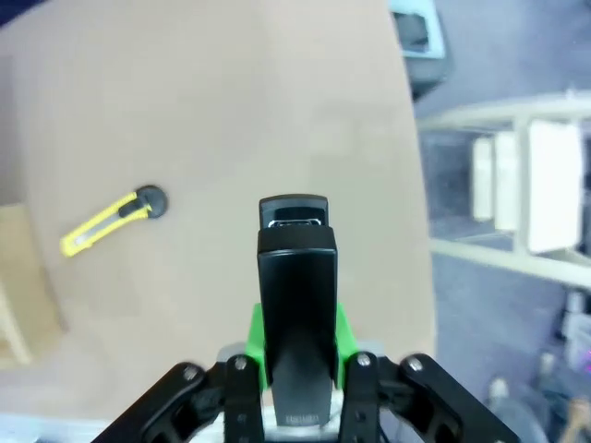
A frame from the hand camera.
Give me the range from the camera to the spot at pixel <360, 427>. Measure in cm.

around 7.7 cm

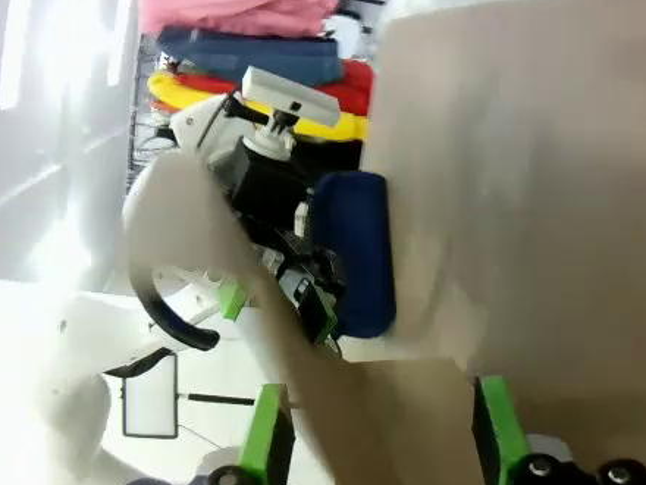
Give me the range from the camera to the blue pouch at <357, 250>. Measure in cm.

around 61.8 cm

